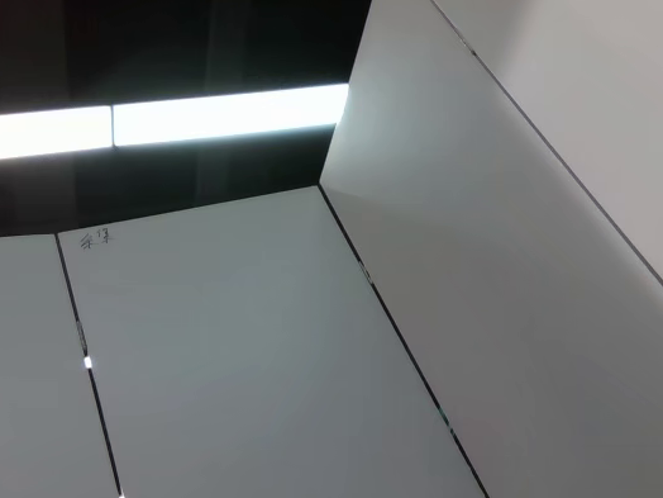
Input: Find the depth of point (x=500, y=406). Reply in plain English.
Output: 0.869 m, roughly.
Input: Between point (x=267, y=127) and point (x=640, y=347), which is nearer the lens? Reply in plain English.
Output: That would be point (x=640, y=347).
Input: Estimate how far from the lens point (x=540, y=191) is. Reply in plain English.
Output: About 0.753 m.
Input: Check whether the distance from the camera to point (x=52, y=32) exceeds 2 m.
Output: yes
